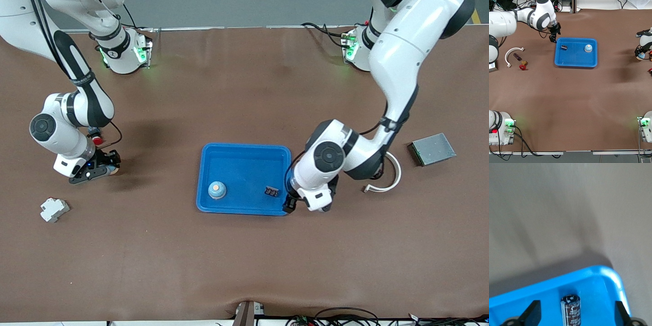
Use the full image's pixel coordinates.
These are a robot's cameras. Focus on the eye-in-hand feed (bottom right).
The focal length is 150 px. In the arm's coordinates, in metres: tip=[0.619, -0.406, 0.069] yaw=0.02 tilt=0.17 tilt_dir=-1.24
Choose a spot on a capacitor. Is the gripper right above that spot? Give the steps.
Capacitor: pixel (571, 312)
Where the gripper would land: (577, 283)
Gap right in the picture: about -0.010 m
Gap up in the picture: about -0.035 m
Picture right, in the arm's axes = (cos(yaw), sin(yaw)) = (cos(0.02), sin(0.02)) = (1.000, 0.020)
Picture up, in the arm's axes = (-sin(yaw), cos(yaw)) = (-0.020, 1.000)
Move = gap right * picture right + gap up * picture up = -0.010 * (1.000, 0.020) + (-0.035) * (-0.020, 1.000) = (-0.009, -0.035) m
New position = tip + move = (0.619, -0.406) + (-0.009, -0.035) = (0.610, -0.441) m
Distance to move = sqrt((-0.009)^2 + (-0.035)^2) = 0.036 m
Lined up (within 0.02 m)? 0.036 >= 0.02, so no
